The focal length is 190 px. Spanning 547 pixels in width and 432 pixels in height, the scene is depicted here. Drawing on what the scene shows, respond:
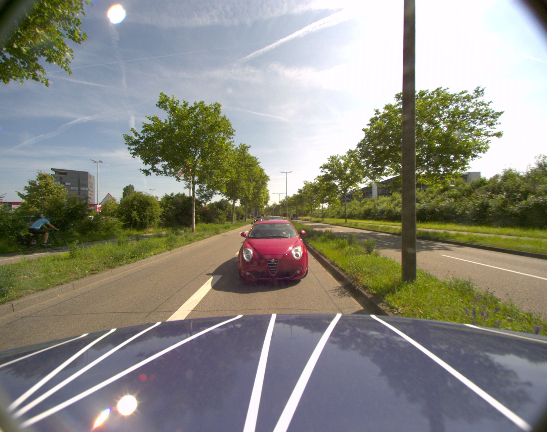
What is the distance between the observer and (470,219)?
71.1ft

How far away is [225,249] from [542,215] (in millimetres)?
25416

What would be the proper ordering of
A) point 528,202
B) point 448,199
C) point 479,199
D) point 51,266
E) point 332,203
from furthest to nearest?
point 332,203 > point 448,199 > point 479,199 > point 528,202 > point 51,266

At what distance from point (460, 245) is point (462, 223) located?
58.5 feet

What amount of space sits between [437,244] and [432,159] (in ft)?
21.2

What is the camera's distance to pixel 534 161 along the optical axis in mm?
21553

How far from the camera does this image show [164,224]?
24099 mm

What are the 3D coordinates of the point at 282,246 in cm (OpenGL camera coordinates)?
(20, -70, -479)

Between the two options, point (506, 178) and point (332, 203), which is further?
point (332, 203)

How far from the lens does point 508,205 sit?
1814 centimetres

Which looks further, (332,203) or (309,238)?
(332,203)

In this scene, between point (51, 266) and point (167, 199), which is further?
point (167, 199)

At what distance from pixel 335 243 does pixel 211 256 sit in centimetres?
555

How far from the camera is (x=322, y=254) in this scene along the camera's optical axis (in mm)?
6783

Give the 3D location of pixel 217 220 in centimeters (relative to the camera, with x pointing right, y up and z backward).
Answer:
(-1438, -67, -4829)

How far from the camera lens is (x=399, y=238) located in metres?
13.6

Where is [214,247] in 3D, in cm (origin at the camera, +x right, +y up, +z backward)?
(-347, -166, -1103)

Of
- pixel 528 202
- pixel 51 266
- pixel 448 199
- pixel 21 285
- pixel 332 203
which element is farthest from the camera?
pixel 332 203

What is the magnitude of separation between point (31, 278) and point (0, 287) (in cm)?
171

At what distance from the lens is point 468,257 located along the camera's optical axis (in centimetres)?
762

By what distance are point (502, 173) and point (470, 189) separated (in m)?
3.31

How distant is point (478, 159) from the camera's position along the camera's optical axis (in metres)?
14.0

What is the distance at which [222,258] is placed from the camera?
310 inches
